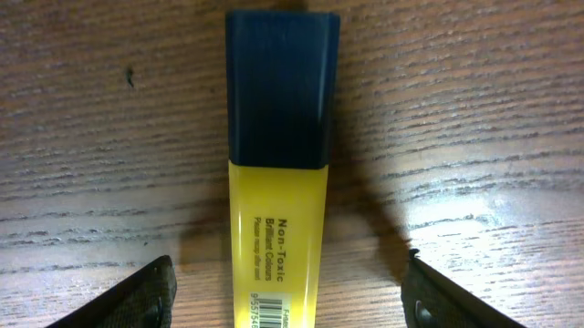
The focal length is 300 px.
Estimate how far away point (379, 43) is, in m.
0.077
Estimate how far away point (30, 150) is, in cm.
9.1
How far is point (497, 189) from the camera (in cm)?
8.8
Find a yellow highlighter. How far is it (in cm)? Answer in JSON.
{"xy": [283, 44], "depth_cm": 6.1}
